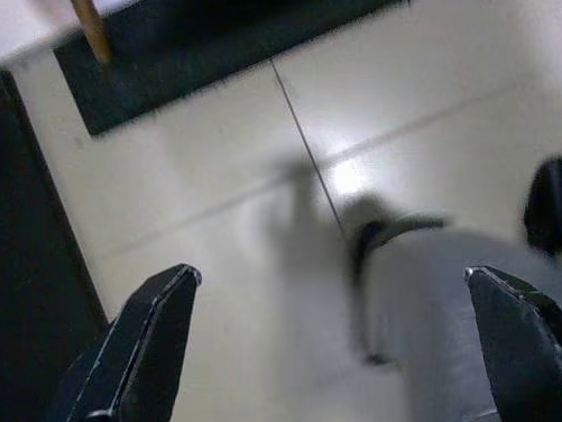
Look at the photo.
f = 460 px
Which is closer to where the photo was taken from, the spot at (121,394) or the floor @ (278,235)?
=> The spot at (121,394)
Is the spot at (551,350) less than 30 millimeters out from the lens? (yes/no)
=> No
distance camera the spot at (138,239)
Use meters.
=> 0.655 meters
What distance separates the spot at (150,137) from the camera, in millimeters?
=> 641 millimeters
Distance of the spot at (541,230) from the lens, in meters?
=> 0.591 meters
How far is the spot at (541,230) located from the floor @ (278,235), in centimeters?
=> 35.3 centimeters
